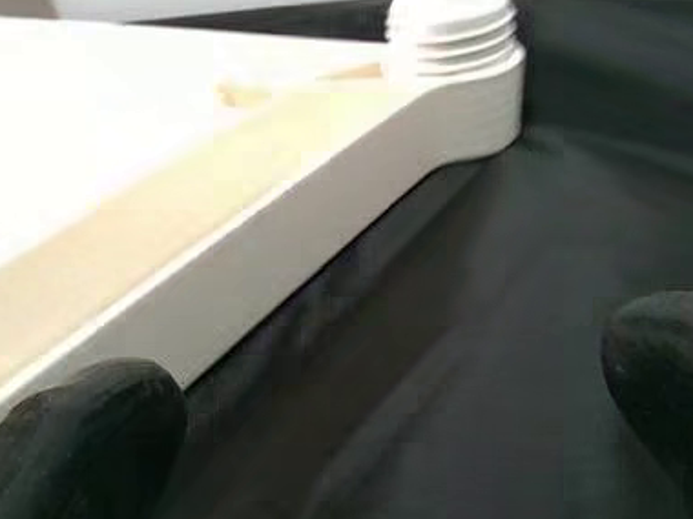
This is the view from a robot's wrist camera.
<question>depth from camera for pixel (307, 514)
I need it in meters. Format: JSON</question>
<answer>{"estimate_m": 0.152}</answer>
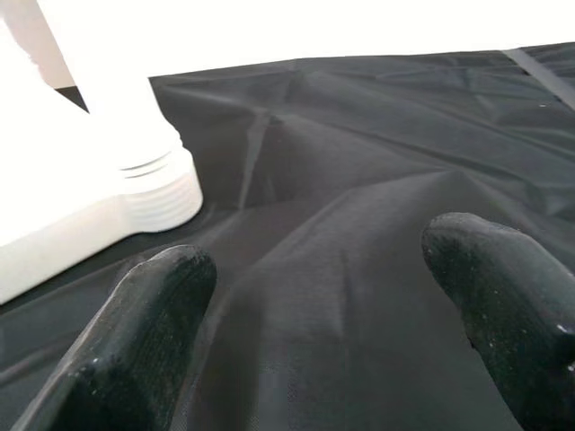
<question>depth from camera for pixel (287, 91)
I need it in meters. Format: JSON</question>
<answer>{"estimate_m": 0.348}</answer>
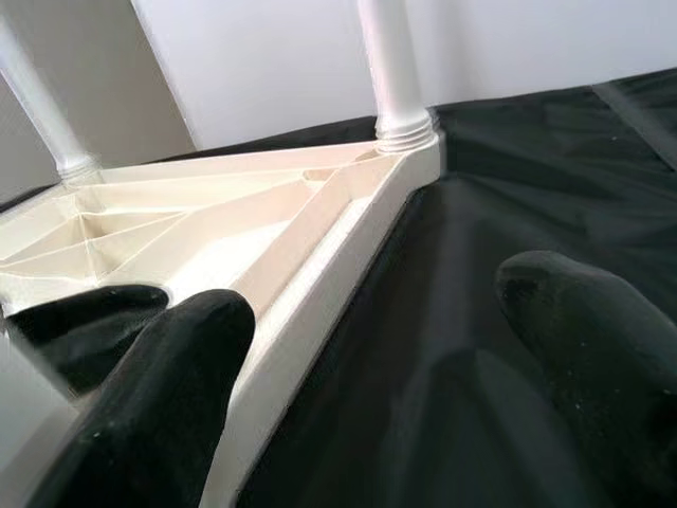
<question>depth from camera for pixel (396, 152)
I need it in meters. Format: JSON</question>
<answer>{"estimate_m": 0.319}</answer>
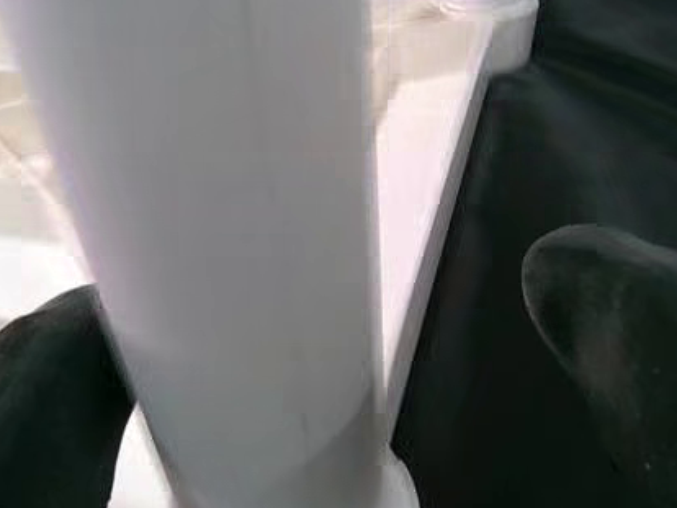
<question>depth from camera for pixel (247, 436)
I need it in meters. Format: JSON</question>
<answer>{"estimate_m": 0.074}</answer>
